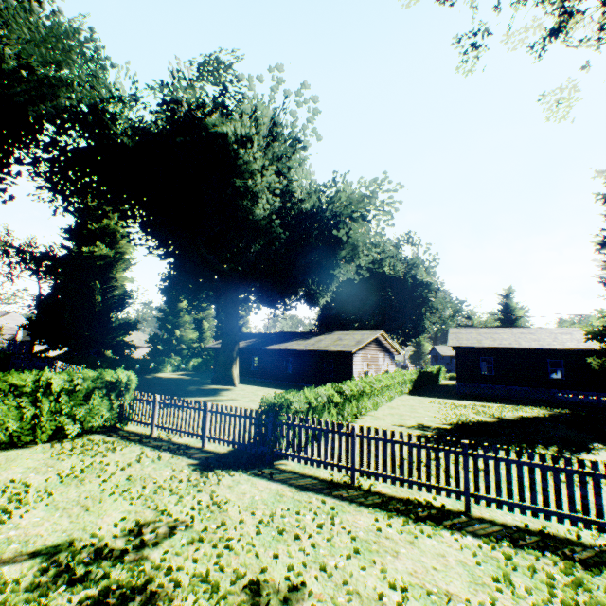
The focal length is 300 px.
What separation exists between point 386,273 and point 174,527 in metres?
39.6

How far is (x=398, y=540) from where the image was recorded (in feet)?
17.3

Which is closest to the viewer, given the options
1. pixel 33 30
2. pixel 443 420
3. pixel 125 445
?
pixel 125 445

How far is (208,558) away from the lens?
15.1ft

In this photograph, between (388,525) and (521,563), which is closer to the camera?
(521,563)

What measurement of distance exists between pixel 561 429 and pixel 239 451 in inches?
624

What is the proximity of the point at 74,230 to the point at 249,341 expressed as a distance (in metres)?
27.4

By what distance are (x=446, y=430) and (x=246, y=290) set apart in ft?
79.4

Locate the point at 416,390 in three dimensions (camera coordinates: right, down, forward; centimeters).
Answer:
(1137, 880, 3044)

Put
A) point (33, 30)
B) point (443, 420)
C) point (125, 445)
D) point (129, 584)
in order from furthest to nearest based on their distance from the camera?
point (33, 30), point (443, 420), point (125, 445), point (129, 584)

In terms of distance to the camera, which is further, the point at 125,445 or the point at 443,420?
the point at 443,420

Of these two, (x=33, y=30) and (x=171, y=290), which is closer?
(x=33, y=30)

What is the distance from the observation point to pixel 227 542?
500 centimetres

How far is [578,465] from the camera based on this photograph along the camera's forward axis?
18.9ft

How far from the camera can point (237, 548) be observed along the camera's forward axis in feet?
15.9

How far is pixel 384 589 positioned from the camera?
412 cm

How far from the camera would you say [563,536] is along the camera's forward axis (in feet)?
18.1

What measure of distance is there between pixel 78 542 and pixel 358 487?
5.55 m

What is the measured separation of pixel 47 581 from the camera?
4000mm

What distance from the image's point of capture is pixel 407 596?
3.96 meters

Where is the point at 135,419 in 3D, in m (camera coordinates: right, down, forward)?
(-6.36, 4.45, 11.52)

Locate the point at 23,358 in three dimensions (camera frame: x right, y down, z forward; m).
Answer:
(-15.27, 3.02, 16.53)

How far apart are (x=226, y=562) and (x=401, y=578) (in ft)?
8.33
